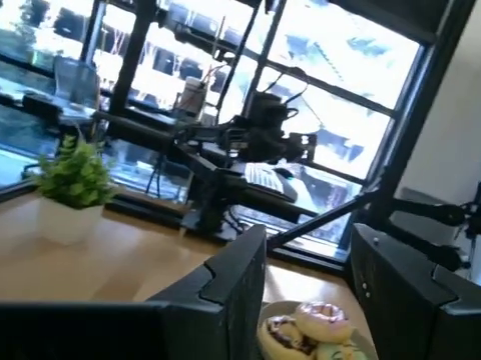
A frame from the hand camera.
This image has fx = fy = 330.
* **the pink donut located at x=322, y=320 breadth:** 3.5 inches
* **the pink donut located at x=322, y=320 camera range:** 18.8 inches
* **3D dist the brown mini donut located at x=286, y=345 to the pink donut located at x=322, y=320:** 2.7 inches
